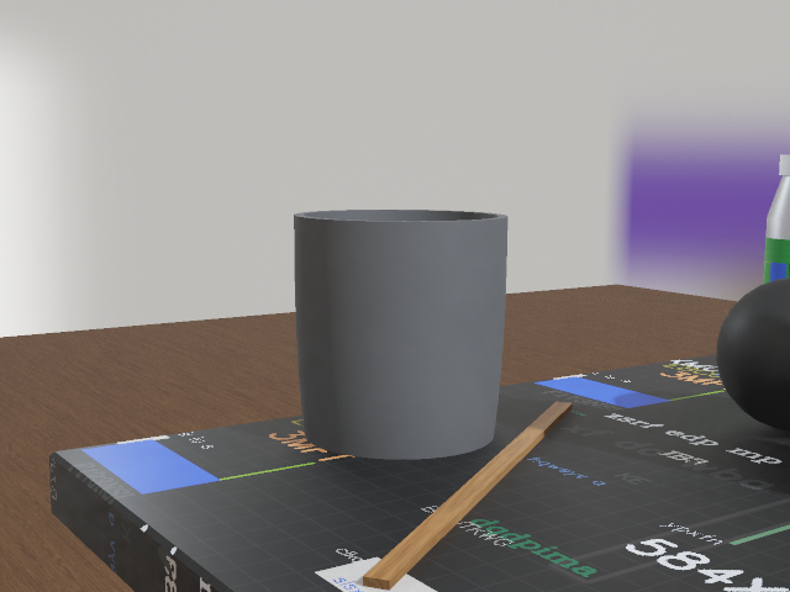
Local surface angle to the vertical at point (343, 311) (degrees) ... 1°
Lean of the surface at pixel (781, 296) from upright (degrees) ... 55°
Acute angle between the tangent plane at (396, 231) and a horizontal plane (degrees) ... 90°
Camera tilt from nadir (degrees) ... 82°
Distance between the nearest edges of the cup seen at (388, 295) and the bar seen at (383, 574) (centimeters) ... 1 cm
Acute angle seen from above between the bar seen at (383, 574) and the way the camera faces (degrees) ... 22°
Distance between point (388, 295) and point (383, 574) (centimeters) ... 15 cm
